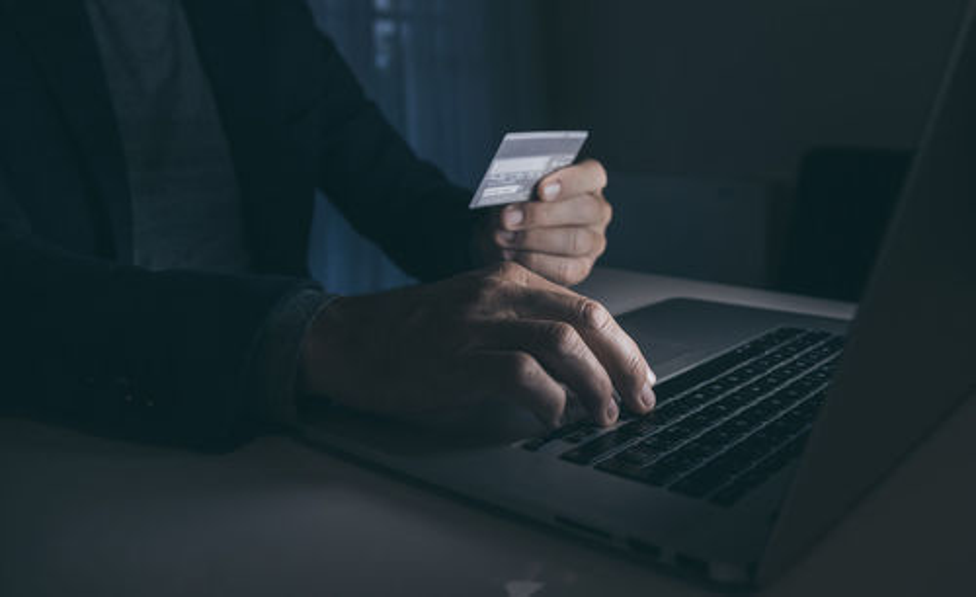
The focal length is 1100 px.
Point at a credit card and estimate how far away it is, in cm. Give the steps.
Pixel: (526, 164)
Endpoints: (469, 205), (586, 131)
Span in the image = sqrt((586 - 469)^2 + (205 - 131)^2) = 138 px
Actual span: about 9.9 cm
Distance from the camera = focal length * actual span / span in the image = 1100 * 9.9 / 138 = 78.9 cm
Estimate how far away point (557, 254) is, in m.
0.887
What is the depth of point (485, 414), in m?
0.552
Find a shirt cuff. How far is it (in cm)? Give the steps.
Pixel: (284, 356)
Endpoints: (264, 422), (303, 289)
Span in the image = sqrt((303 - 264)^2 + (422 - 289)^2) = 139 px
Actual span: about 7.2 cm
Distance from the camera = focal length * actual span / span in the image = 1100 * 7.2 / 139 = 57.0 cm
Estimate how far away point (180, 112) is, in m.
1.088
